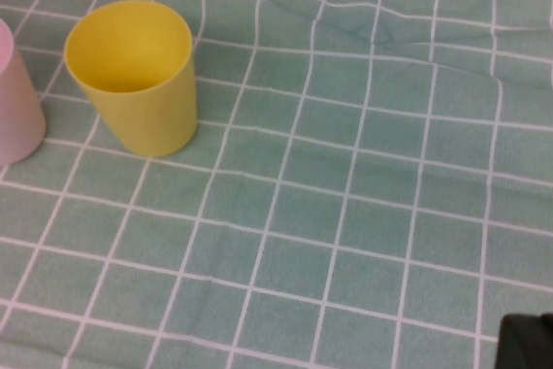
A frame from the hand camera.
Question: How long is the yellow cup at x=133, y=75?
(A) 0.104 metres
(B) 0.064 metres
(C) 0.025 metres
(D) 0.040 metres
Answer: (A)

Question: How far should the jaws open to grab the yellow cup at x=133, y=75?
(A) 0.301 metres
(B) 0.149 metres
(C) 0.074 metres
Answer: (C)

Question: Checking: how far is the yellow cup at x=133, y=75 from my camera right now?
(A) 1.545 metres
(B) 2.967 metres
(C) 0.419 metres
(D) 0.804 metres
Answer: (C)

